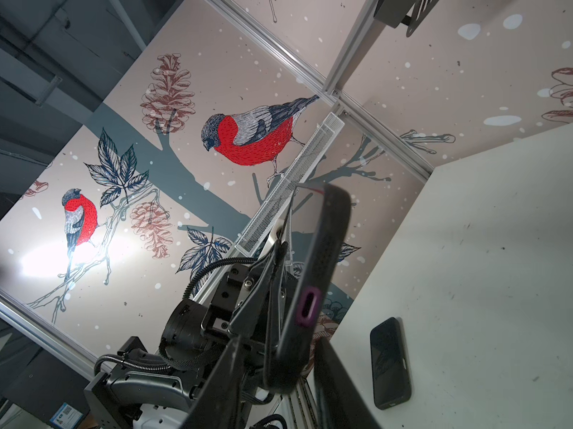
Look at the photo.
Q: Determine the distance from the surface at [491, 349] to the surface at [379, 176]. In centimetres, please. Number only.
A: 55
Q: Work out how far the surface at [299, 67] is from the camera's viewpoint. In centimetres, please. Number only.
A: 76
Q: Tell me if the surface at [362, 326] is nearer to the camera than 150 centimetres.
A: Yes
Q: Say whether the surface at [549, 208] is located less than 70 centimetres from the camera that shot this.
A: Yes
